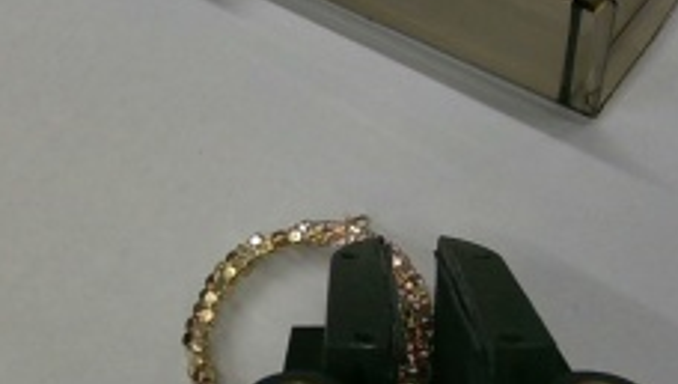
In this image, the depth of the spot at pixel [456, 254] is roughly 3.7 inches.
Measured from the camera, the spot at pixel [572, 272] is 4.5 inches away.
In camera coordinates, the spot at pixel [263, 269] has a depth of 5.0 inches.
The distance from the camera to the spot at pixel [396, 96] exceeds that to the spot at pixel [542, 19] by 1.1 inches.
